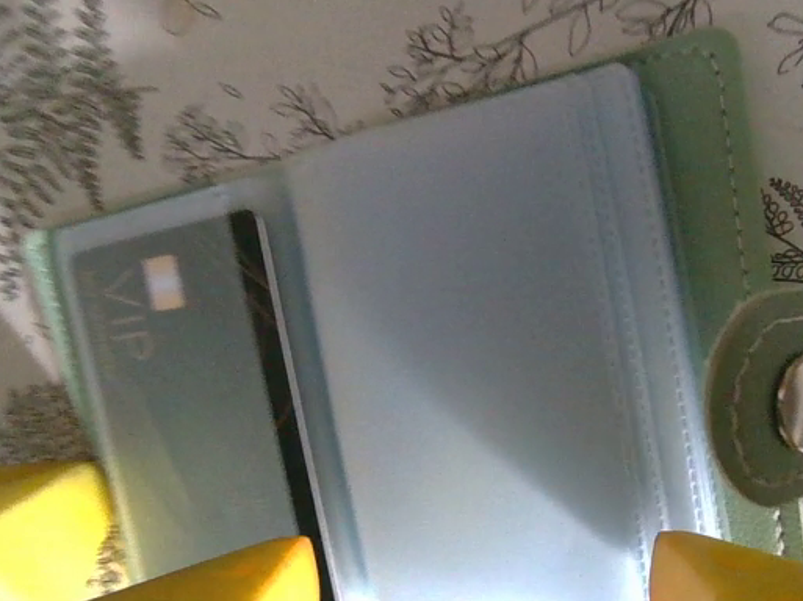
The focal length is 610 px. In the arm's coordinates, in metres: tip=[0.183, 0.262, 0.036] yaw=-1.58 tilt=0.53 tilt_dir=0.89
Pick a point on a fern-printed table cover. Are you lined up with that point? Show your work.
Fern-printed table cover: pixel (130, 77)
Spot straight below the gripper: (514, 533)
Offset right in the image ≈ -0.094 m
Offset up in the image ≈ 0.089 m
Image right, in the arm's axes = (cos(yaw), sin(yaw)) = (cos(-1.58), sin(-1.58)) = (-0.009, -1.000)
Image up, in the arm's axes = (-sin(yaw), cos(yaw)) = (1.000, -0.009)
Move = offset right · image right + offset up · image up = -0.094 · (-0.009, -1.000) + 0.089 · (1.000, -0.009) = (0.090, 0.093) m
Goal = tip + move = (0.183, 0.262) + (0.090, 0.093) = (0.273, 0.355) m
Distance to move = √(0.090² + 0.093²) = 0.129 m
Lined up (within 0.02 m)? 0.129 ≥ 0.02, so no
